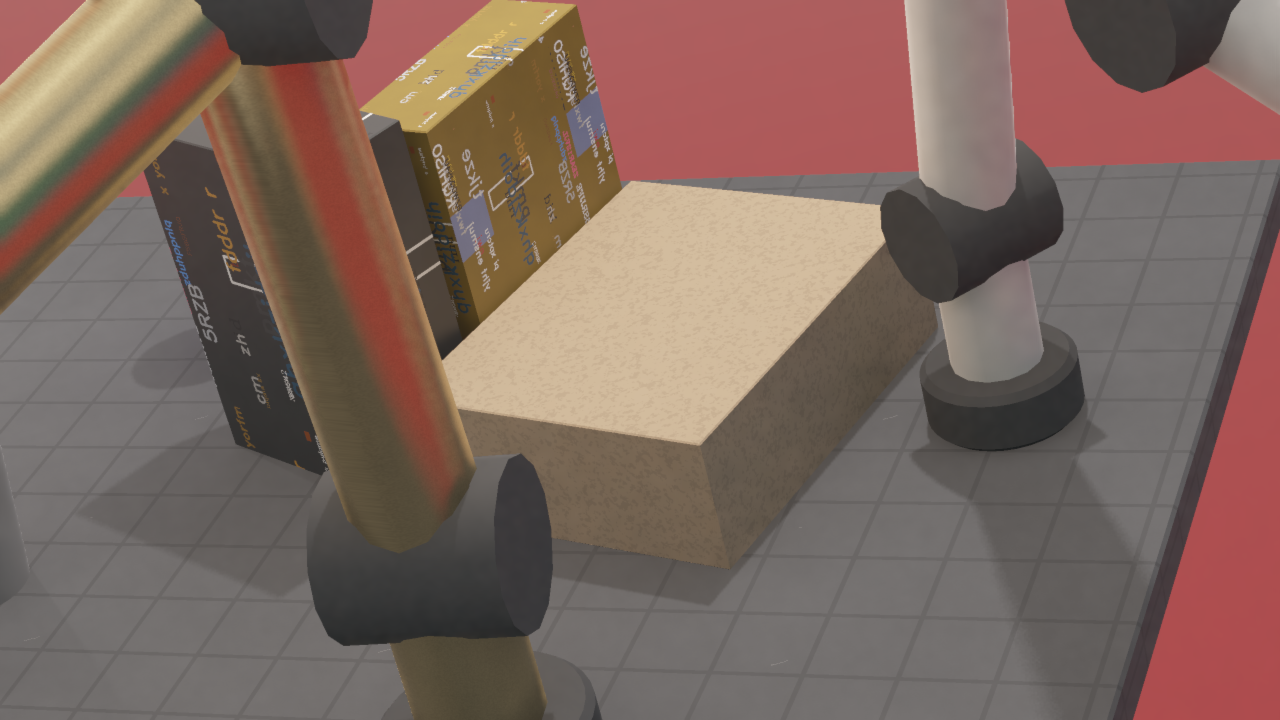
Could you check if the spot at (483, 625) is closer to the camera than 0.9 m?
No.
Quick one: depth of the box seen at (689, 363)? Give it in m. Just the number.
1.62
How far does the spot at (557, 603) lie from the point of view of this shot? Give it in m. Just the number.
1.59
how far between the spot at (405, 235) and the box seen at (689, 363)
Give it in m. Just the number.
0.17
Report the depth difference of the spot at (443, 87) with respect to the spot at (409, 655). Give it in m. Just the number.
0.27
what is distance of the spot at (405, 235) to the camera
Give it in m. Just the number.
1.65
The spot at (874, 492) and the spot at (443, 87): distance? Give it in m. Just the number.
0.33
